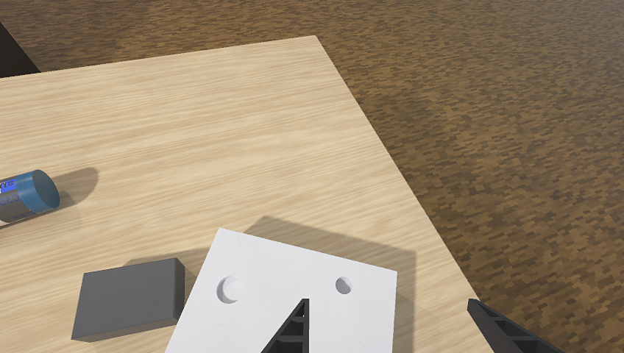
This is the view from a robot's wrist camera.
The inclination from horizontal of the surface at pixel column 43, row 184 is 90 degrees.
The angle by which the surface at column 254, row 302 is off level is 0 degrees.
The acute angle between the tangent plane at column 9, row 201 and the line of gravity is 45 degrees.
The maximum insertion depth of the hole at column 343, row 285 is 13 mm.
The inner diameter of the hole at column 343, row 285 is 16 mm.
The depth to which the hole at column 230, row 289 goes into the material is 5 mm.
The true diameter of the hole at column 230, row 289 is 24 mm.
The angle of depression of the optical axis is 56 degrees.
